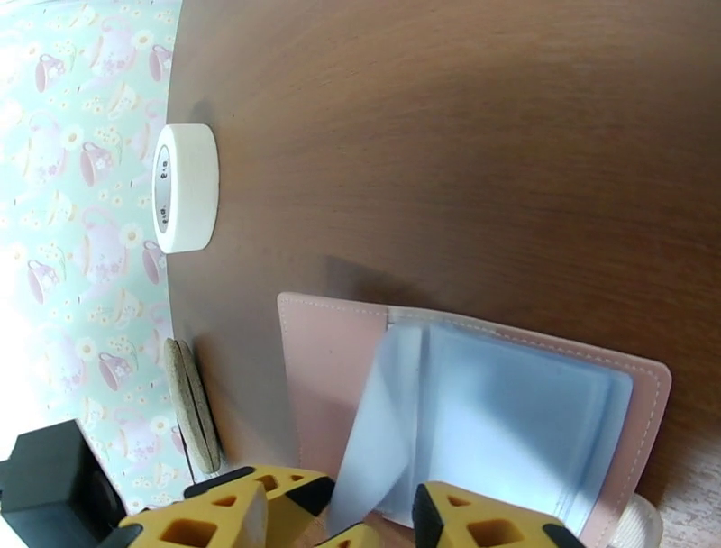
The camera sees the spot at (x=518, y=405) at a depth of 0.108 m.
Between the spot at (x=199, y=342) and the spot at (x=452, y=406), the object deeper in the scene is the spot at (x=199, y=342).
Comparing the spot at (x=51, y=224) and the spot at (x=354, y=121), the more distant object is the spot at (x=51, y=224).
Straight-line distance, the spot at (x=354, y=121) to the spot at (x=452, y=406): 0.121 m.
